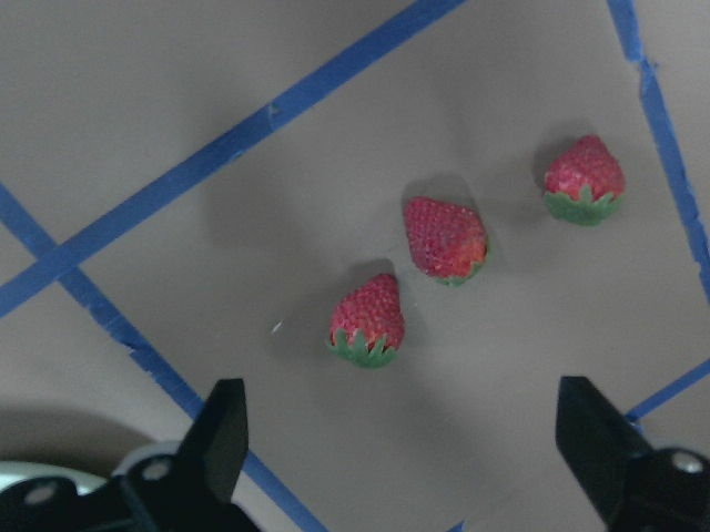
* **gripper tip distance to the red strawberry at x=447, y=237:** 6.5 centimeters
